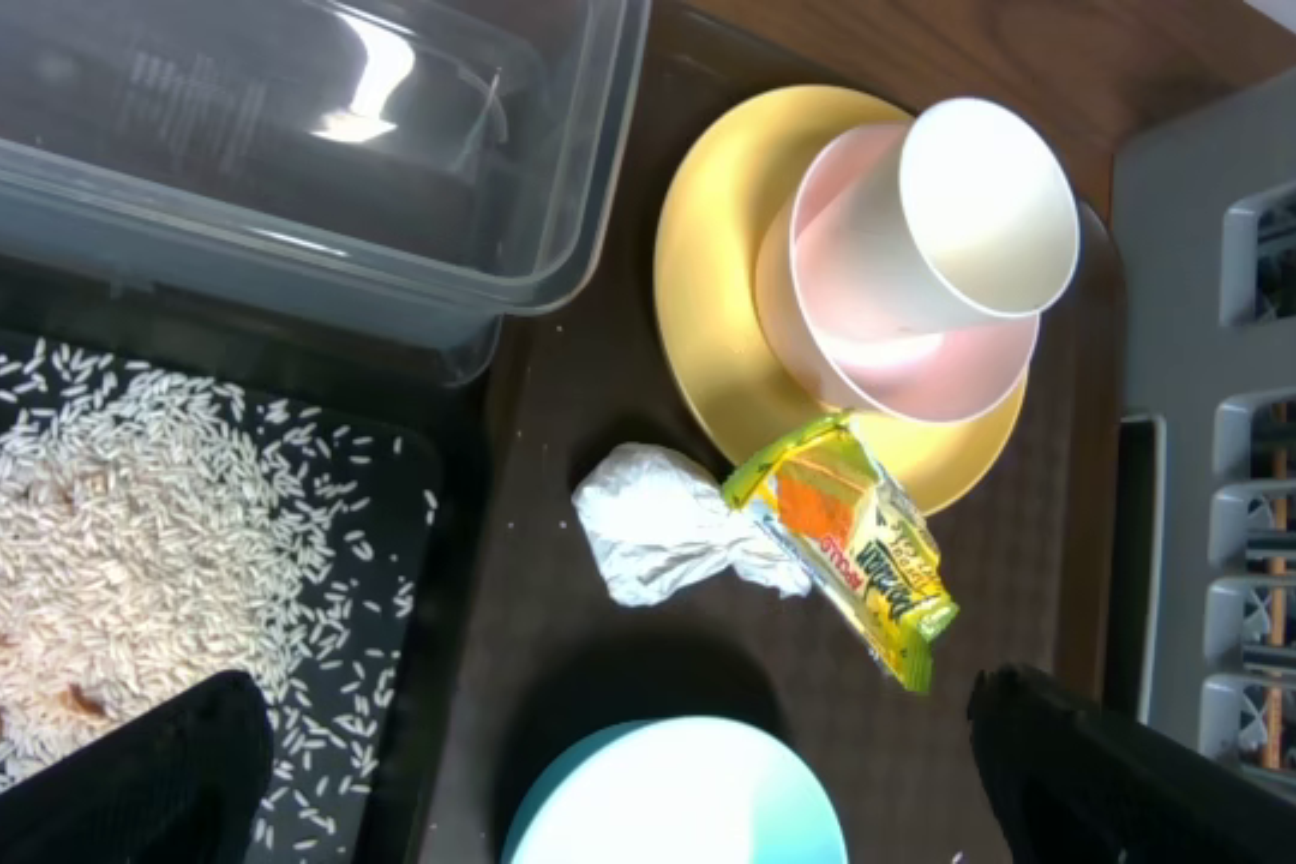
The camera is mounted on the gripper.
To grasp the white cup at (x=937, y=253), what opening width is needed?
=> about 3.7 inches
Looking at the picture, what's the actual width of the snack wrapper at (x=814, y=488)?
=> about 1.9 inches
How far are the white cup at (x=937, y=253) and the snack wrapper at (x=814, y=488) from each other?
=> about 3.5 inches
